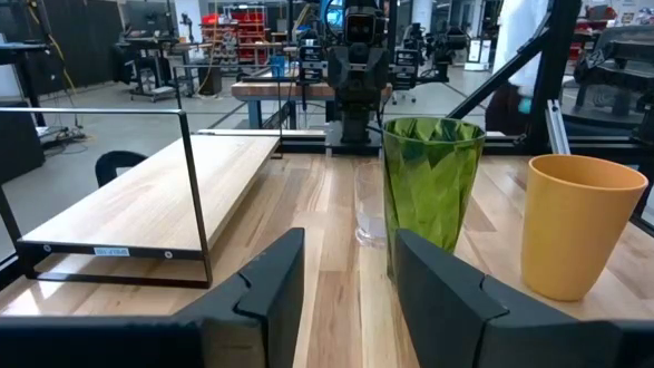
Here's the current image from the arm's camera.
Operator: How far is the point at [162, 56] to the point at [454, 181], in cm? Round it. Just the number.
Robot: 564
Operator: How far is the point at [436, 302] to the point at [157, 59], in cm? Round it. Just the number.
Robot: 583
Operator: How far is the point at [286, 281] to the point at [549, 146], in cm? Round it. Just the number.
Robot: 79
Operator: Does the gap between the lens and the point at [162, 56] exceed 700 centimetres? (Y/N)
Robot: N
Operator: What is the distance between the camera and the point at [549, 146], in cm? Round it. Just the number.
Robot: 71
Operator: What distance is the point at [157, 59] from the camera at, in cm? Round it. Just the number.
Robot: 507
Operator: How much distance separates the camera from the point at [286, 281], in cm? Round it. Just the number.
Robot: 7
